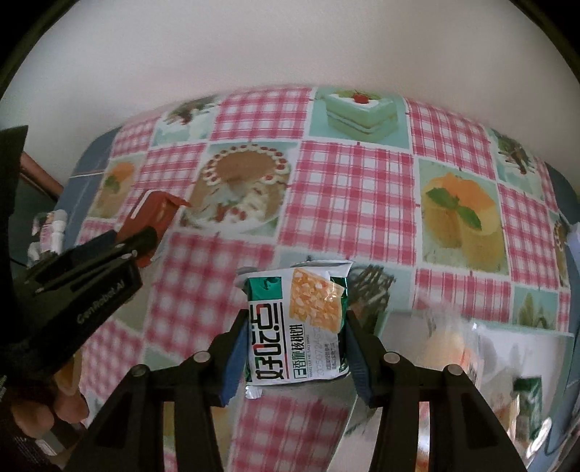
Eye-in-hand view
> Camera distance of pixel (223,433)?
0.148 m
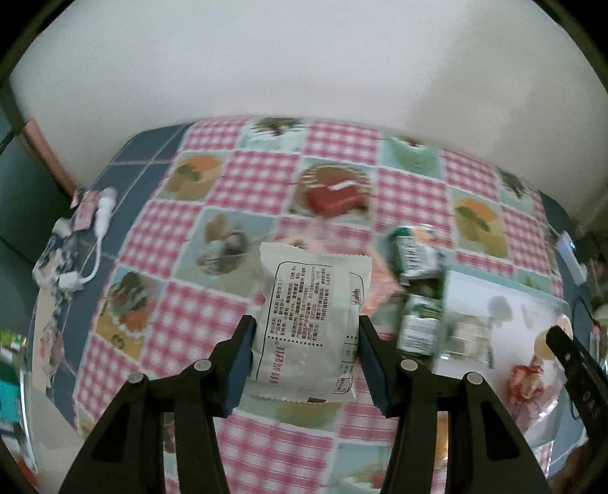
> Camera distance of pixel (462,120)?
0.306 m
